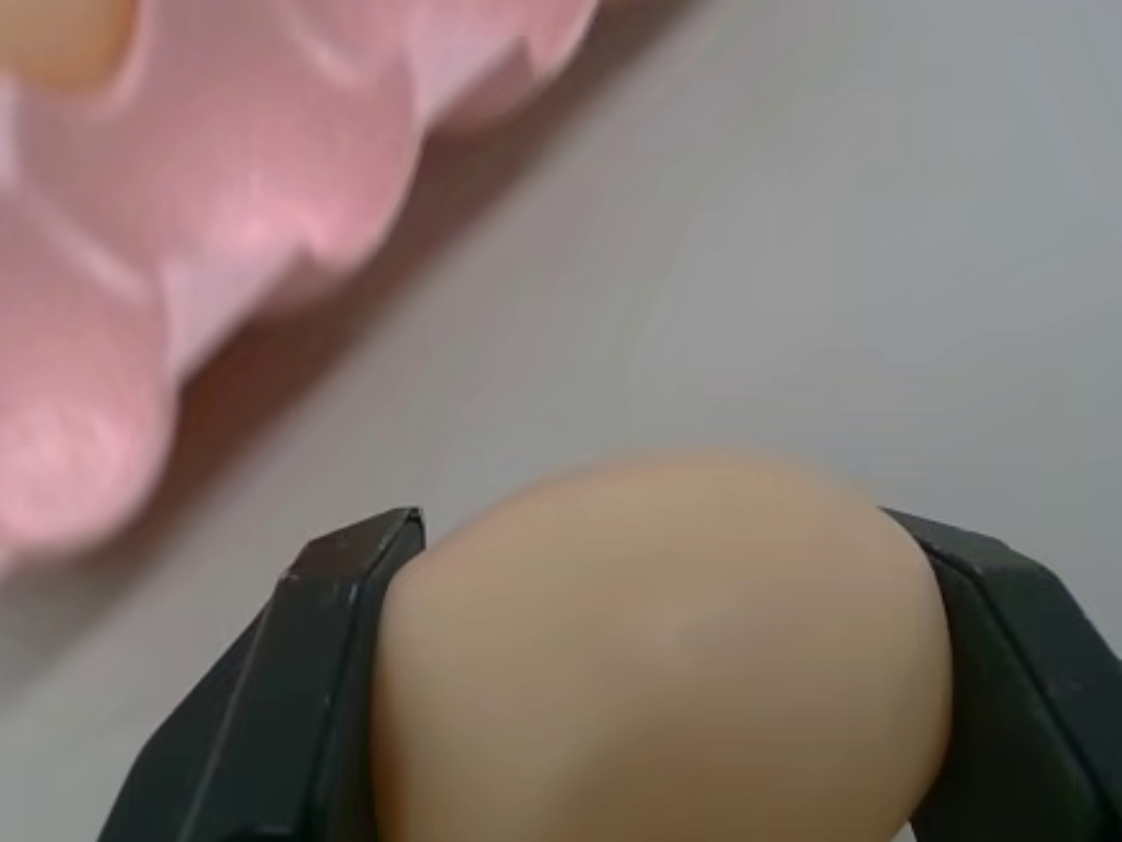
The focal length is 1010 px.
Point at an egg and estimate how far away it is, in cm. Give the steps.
Pixel: (663, 691)
Endpoints: (372, 737), (950, 679)
Size in the image = √((950 − 372)² + (737 − 679)²) = 581 px
True size ≈ 4.3 cm
Distance = focal length × true size ÷ size in the image = 1010 × 4.3 ÷ 581 = 7.5 cm
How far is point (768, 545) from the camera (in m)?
0.074
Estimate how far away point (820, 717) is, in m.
0.070
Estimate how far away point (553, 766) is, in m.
0.068
